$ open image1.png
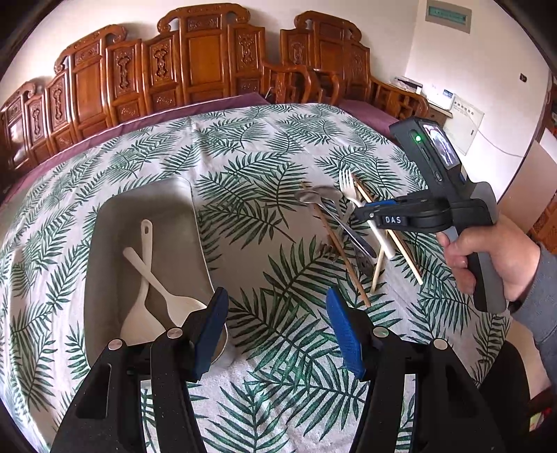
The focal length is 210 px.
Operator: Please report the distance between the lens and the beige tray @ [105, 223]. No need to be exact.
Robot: I'd estimate 189 mm.
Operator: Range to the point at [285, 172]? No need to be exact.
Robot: 333 mm or so.
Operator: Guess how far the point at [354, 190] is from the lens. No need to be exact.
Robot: 304 mm or so.
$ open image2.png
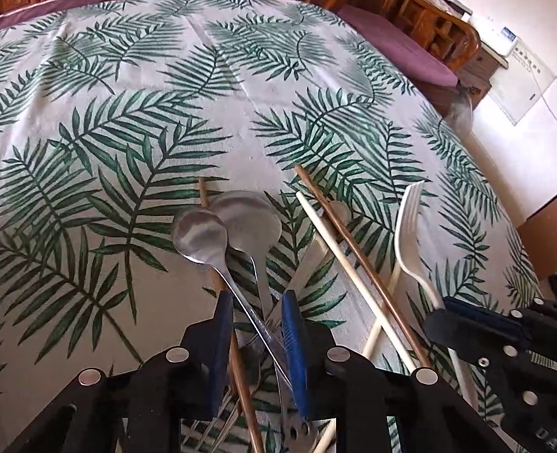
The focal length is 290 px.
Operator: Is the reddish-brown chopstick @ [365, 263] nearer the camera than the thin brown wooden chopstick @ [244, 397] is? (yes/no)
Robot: No.
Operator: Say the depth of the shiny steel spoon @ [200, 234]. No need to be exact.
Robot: It's about 161 mm away.
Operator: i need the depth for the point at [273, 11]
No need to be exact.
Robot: I'd say 383 mm.
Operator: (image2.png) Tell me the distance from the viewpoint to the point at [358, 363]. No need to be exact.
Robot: About 75 mm from the camera.
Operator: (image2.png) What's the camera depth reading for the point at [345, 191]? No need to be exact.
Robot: It's roughly 215 mm from the lens.
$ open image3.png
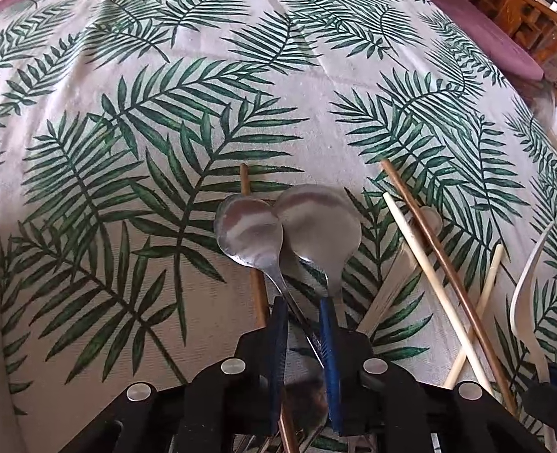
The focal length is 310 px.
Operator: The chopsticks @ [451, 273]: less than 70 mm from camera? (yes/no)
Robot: No.
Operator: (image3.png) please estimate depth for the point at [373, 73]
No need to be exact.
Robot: About 225 mm from the camera.
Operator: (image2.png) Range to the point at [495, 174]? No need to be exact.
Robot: Its depth is about 1328 mm.
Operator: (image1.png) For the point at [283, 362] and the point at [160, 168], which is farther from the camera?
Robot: That would be the point at [160, 168].
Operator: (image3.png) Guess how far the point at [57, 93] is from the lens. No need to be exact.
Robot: The point at [57, 93] sits about 168 mm away.
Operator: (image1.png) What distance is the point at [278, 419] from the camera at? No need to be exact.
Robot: Maybe 128 mm.
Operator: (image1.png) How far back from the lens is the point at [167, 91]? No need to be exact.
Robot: The depth is 841 mm.
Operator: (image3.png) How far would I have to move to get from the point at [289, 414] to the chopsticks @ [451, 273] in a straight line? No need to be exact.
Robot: My estimate is 113 mm.
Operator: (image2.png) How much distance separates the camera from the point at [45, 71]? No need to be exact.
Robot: I'd estimate 190 mm.
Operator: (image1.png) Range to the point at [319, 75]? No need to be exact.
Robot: The camera is 708 mm from the point at [319, 75].
